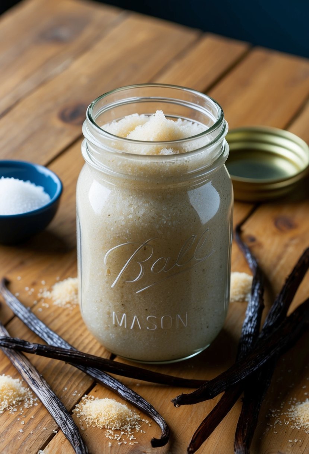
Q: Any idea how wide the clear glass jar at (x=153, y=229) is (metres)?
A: Close to 0.077 m.
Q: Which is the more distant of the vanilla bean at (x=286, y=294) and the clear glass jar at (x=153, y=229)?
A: Looks like the vanilla bean.
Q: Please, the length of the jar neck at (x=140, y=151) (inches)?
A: Best guess, 2.8 in.
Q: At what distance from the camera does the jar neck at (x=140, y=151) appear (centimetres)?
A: 42.0 cm, roughly.
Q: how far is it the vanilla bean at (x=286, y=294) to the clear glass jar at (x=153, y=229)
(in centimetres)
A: 11.5 cm
